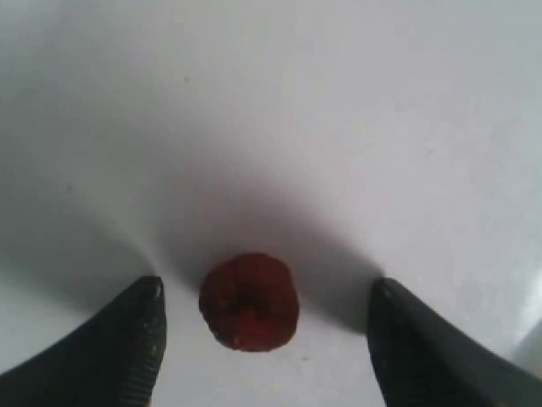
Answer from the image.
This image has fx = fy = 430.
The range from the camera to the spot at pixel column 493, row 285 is 4.8 inches.
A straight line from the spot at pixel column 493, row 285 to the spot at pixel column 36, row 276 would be 4.9 inches long.
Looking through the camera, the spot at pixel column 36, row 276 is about 4.7 inches away.
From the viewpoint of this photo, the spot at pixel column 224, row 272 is 4.3 inches away.
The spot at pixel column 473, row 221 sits 4.6 inches from the camera.
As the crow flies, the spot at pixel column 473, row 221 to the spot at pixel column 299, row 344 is 2.3 inches.
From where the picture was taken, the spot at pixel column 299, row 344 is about 4.9 inches away.
